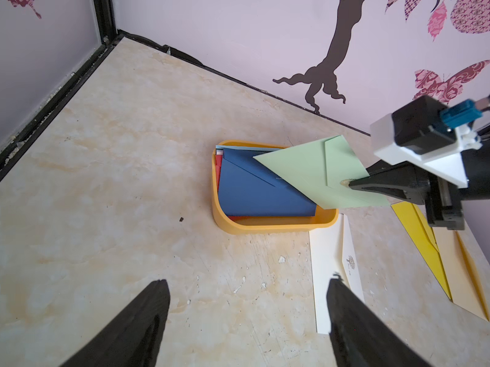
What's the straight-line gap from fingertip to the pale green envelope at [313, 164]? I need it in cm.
22.7 cm
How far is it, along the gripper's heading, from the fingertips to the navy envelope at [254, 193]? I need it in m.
0.247 m
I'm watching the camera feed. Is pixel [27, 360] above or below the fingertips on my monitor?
below
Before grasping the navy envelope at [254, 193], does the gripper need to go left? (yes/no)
no
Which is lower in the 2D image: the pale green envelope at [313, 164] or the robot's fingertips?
the robot's fingertips
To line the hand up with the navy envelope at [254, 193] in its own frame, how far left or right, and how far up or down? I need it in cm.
right 2.0 cm, down 10.0 cm
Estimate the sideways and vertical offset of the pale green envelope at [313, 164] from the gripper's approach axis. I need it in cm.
right 9.9 cm, down 3.0 cm
